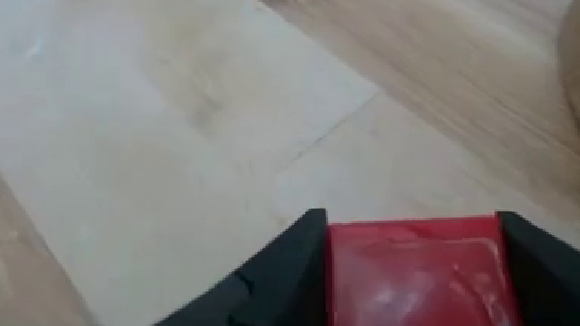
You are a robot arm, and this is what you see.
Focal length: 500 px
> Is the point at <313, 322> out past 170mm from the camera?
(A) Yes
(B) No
(B) No
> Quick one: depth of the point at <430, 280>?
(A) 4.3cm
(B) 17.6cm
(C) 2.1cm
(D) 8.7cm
(D) 8.7cm
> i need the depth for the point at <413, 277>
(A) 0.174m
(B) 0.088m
(B) 0.088m
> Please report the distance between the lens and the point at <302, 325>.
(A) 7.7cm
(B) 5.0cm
(A) 7.7cm
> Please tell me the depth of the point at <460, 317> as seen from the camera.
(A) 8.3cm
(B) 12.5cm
(A) 8.3cm
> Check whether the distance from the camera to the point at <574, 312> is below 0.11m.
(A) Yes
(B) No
(A) Yes
